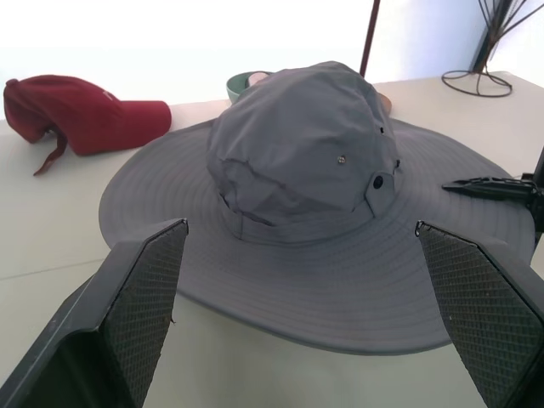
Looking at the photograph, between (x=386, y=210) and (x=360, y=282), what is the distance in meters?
0.06

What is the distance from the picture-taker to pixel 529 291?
6.3 cm

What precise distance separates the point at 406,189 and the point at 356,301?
0.11 meters

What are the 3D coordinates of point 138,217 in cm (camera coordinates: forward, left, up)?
(22.8, 9.2, -0.8)

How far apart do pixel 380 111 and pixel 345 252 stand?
0.349ft

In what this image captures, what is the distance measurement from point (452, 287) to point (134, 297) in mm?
76

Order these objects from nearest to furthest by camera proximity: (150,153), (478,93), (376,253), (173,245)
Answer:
(173,245) → (376,253) → (150,153) → (478,93)

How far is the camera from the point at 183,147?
297 millimetres

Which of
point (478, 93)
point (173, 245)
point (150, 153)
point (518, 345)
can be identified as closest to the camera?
point (518, 345)

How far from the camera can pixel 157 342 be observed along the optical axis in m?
0.08

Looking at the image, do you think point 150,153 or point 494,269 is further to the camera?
point 150,153

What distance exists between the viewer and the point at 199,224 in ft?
0.74

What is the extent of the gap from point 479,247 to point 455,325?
0.074 feet

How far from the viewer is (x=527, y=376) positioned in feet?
0.20

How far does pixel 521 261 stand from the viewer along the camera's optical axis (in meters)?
0.07

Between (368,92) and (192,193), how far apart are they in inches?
5.73

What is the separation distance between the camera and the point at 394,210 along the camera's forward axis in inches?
8.69

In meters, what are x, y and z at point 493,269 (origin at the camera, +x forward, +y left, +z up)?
(0.070, -0.046, -0.013)

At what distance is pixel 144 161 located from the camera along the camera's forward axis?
28.1cm

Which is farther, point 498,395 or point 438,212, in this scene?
point 438,212

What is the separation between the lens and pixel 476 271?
7.5 centimetres

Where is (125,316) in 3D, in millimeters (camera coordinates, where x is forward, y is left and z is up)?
(63, 28, -21)

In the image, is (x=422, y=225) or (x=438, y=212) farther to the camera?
(x=438, y=212)
